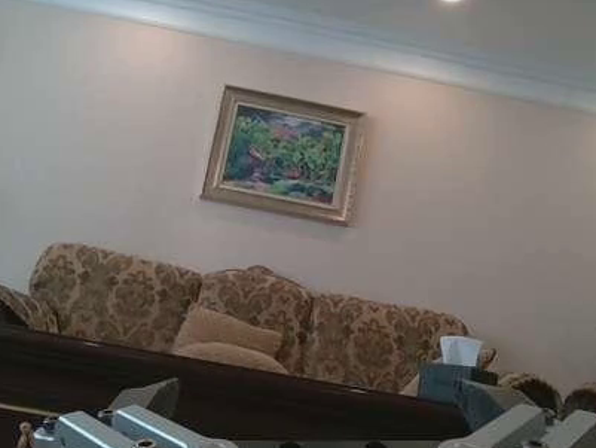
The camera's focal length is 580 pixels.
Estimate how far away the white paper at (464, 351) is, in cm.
123.8
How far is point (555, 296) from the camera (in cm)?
312.3
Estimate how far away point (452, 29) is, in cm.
318.9
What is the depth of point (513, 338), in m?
3.054
